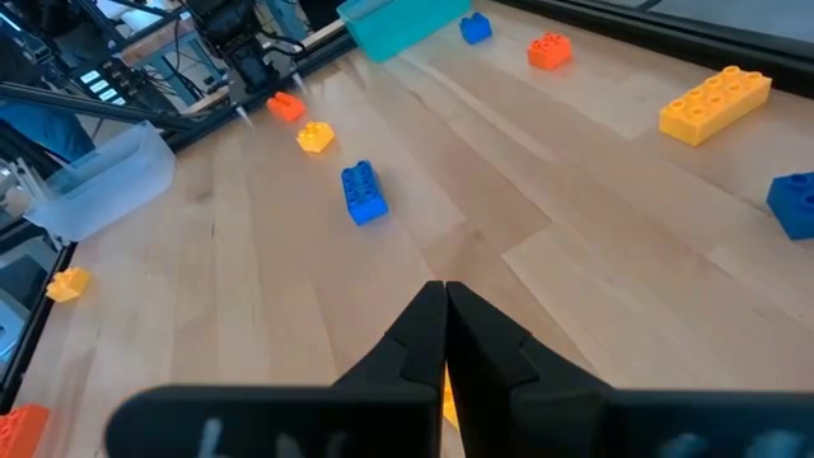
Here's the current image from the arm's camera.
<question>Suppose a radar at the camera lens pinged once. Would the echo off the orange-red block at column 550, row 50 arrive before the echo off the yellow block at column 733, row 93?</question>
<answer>no</answer>
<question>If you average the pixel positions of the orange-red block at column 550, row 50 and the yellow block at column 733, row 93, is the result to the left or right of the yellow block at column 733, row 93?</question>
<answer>left</answer>
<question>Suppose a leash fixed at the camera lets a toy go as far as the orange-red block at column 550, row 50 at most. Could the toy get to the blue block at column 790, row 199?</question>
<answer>yes</answer>
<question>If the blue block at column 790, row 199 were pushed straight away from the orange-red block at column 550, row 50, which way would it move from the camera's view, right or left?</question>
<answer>right</answer>
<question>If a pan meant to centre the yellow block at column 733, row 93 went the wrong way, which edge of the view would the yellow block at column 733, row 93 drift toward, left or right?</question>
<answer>right</answer>
